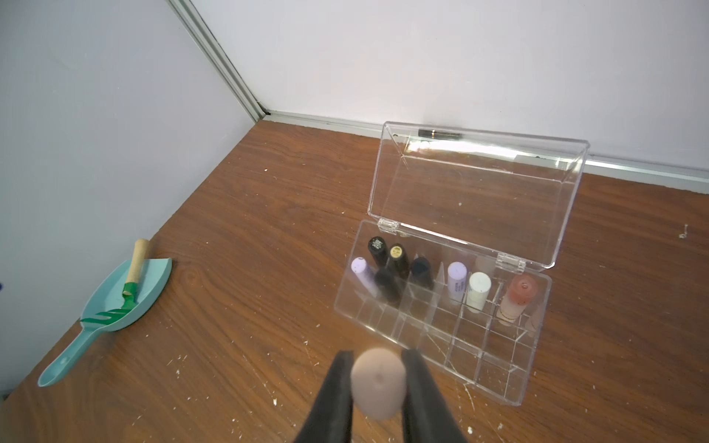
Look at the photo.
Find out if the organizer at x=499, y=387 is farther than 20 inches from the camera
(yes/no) no
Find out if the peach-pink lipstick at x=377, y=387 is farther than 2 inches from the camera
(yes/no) yes
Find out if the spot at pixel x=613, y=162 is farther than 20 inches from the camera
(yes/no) no
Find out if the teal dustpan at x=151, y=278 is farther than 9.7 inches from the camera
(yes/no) yes
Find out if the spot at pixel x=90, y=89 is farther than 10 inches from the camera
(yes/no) yes
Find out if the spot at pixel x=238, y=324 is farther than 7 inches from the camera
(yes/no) yes
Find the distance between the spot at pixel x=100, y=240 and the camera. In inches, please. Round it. 20 inches
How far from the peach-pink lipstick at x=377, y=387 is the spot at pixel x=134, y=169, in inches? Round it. 27 inches
